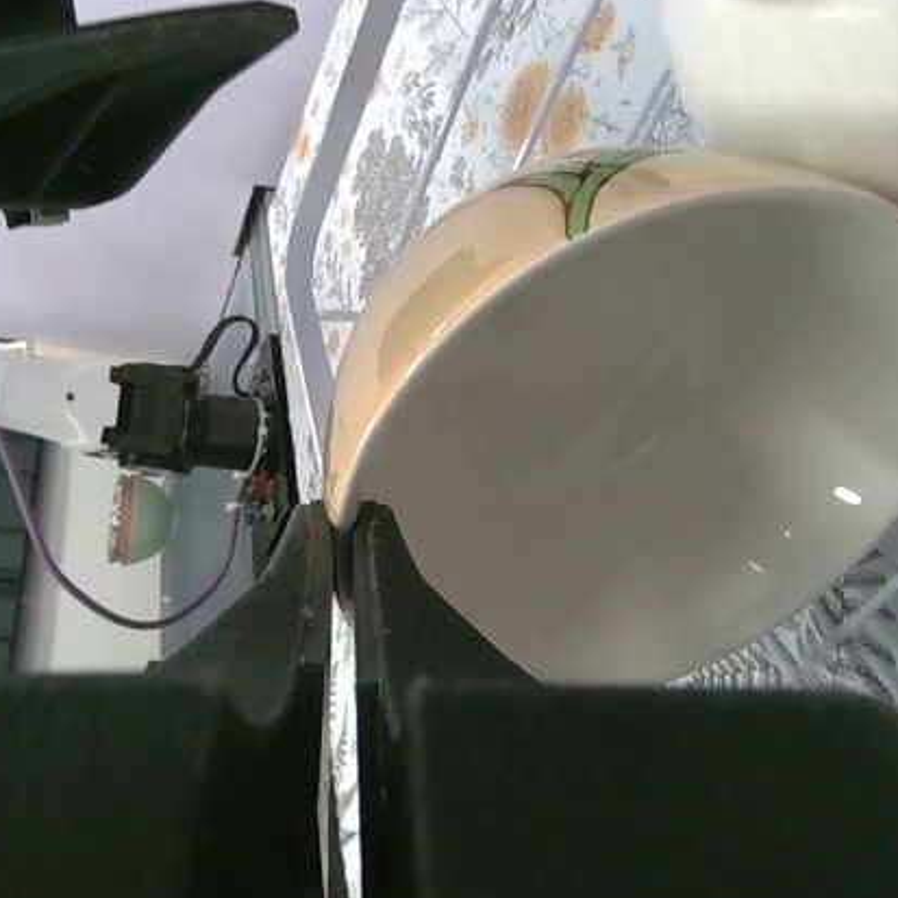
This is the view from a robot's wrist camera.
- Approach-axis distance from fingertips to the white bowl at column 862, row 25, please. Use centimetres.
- Approx. 4.9 cm
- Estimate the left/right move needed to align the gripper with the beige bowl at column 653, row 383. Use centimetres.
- 6.2 cm right
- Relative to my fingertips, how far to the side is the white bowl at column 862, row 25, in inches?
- 3.1 in right
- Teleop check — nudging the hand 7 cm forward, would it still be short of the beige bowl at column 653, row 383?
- No
